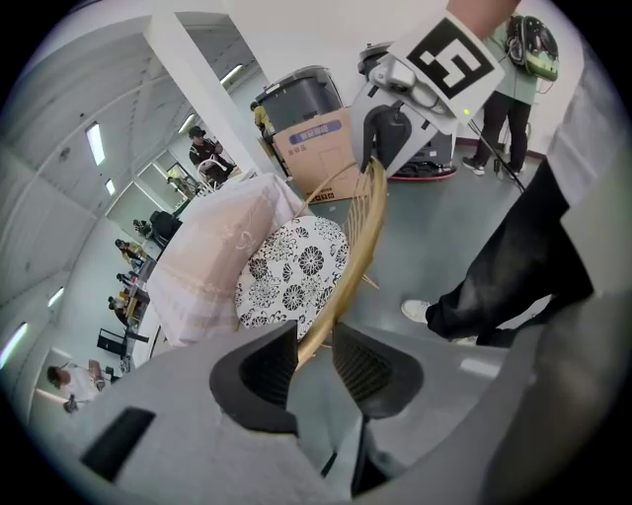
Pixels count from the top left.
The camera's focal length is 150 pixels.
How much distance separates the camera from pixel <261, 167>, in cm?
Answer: 130.0 centimeters
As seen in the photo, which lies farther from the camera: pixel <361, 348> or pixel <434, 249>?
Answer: Pixel <434, 249>
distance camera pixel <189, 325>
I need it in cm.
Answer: 26.2 centimeters
